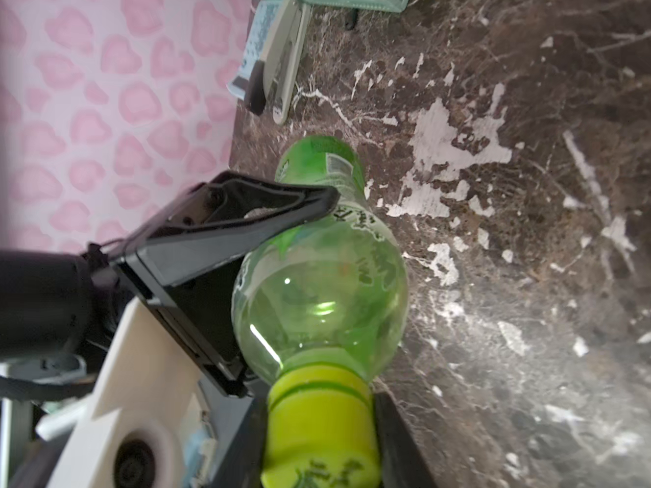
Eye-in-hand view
Is advancing the gripper 1.2 centimetres too little to take its fingertips up to the bottle?
Yes.
For the bottle to reach the yellow-green cap at <320, 475>, which vertical direction in the image does it need to move?
Down.
which direction in depth does the yellow-green cap at <320, 475> travel to get to the bottle: farther from the camera or closer to it?
Farther.
